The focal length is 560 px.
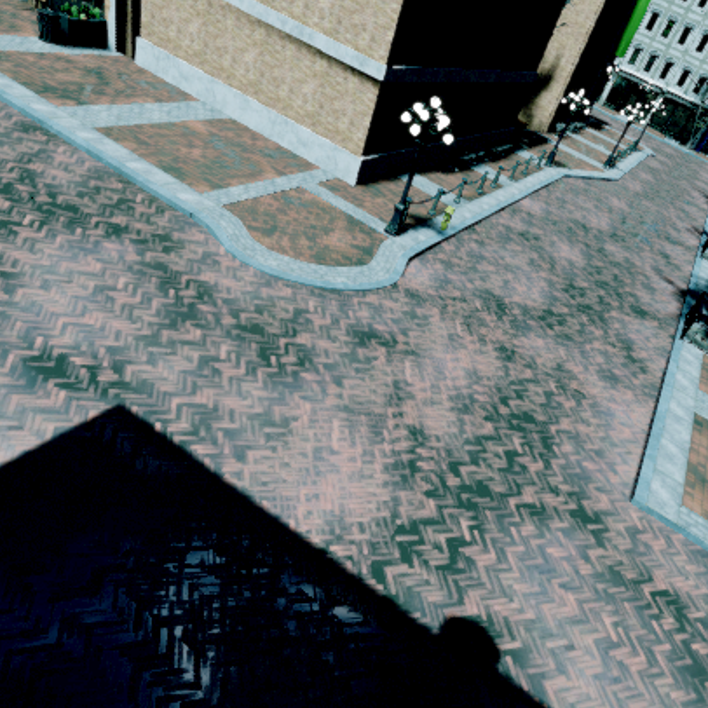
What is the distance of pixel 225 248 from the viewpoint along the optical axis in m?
12.9

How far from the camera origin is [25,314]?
977 centimetres

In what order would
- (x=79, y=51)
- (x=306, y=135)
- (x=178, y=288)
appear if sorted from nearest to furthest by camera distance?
(x=178, y=288), (x=306, y=135), (x=79, y=51)

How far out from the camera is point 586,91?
36.9 meters

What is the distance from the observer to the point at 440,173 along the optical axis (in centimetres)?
2124

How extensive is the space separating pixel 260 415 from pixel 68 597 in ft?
11.8

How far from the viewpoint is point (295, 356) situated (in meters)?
10.6

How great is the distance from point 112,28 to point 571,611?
22.6m

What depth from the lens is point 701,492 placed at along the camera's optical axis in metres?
10.3

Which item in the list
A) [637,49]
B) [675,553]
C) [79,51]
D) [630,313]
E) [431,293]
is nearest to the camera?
[675,553]

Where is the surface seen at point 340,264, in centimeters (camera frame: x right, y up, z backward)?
(-25, 218, -1382)

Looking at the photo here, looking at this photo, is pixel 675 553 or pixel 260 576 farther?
pixel 675 553

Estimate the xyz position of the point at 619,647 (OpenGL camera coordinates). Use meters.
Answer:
(3.75, -4.15, -7.33)

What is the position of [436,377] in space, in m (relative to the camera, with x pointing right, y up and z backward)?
(1.72, -0.48, -11.23)

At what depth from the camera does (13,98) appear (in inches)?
616

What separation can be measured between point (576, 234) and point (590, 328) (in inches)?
291

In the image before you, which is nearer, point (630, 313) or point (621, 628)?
point (621, 628)

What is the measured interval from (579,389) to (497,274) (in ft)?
16.1

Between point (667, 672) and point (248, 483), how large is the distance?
21.2 ft

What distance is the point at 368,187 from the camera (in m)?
18.0

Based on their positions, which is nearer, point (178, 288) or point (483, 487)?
point (483, 487)

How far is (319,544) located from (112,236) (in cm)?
804

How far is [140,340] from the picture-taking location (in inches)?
391
